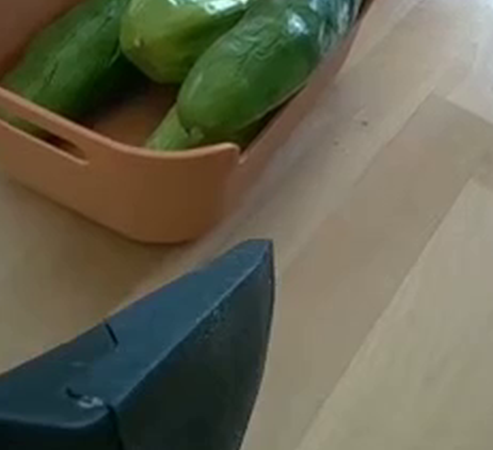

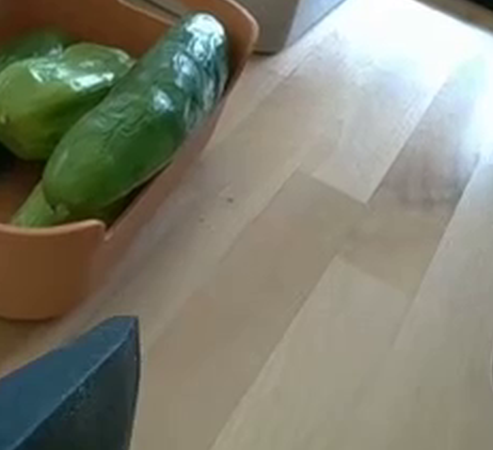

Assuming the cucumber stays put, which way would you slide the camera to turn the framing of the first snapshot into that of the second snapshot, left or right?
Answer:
Right
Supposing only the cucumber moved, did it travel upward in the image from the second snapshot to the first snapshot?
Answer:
Yes
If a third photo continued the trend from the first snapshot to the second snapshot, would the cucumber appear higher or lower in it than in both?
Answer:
Lower
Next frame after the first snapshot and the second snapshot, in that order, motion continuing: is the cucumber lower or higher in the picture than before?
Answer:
Lower
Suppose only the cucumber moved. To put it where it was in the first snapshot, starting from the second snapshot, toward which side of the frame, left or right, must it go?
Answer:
Right
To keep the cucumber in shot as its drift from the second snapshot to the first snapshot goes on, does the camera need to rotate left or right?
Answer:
Right
